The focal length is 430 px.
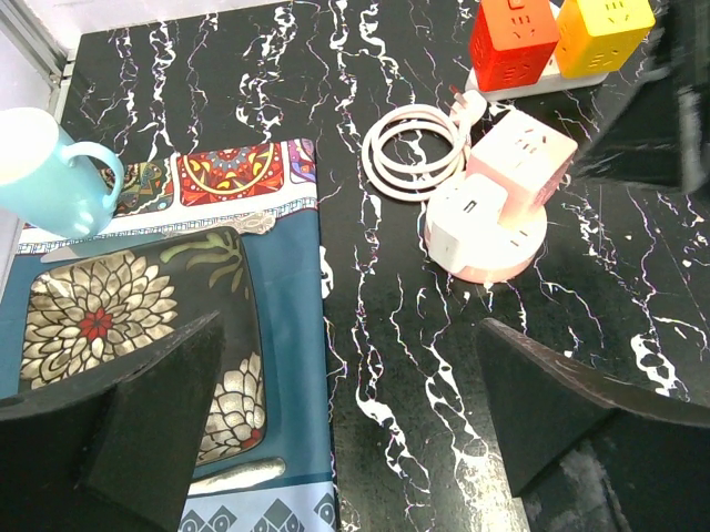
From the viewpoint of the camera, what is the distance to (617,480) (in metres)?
0.072

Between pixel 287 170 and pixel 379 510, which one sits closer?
pixel 379 510

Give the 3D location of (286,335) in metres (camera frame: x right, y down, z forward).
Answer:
(-0.057, 0.054, 0.356)

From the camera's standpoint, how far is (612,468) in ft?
0.241

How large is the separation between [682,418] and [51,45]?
0.745 metres

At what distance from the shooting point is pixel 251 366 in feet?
1.098

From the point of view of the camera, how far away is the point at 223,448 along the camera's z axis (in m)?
0.307

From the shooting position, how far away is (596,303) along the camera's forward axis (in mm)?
355

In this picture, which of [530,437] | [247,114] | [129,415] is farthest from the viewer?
[247,114]

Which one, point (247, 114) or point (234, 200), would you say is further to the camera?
point (247, 114)

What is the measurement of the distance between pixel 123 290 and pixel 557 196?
403 millimetres

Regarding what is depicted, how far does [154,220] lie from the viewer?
0.426 m

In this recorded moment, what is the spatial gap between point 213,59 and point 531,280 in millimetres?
450

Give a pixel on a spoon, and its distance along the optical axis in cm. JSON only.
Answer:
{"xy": [222, 477], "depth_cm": 31.6}

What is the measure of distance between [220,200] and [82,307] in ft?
0.510

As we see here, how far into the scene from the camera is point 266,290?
14.87 inches

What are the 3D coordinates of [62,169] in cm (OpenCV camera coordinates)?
(-24.0, -8.3, 35.0)

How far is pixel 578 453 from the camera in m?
0.084
